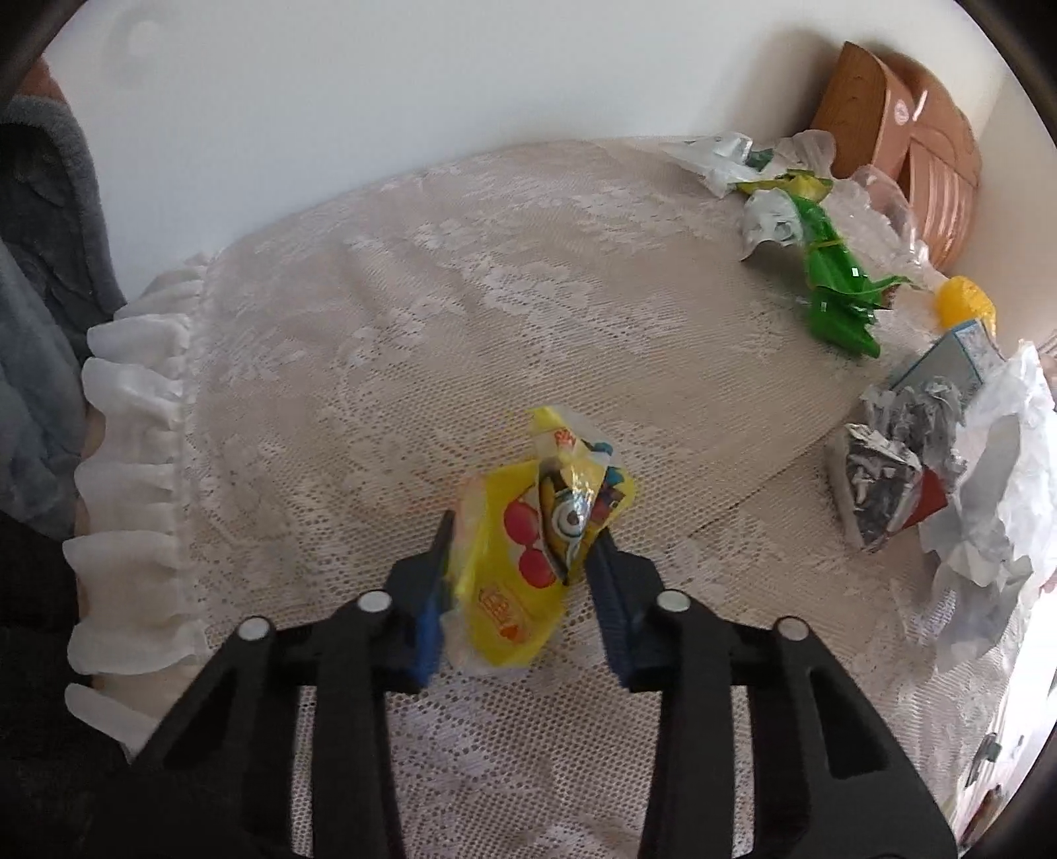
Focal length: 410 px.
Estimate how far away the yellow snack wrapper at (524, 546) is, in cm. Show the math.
Physical span ≈ 3.6 cm
Endpoints: (456, 506), (578, 579)
Span in pixels = √((578 - 456)² + (579 - 506)²) = 142 px
Depth = focal length · physical span / span in pixels = 410 · 3.6 / 142 = 10.4 cm
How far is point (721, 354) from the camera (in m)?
0.168
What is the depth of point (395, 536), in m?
0.129
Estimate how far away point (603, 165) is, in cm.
25.0
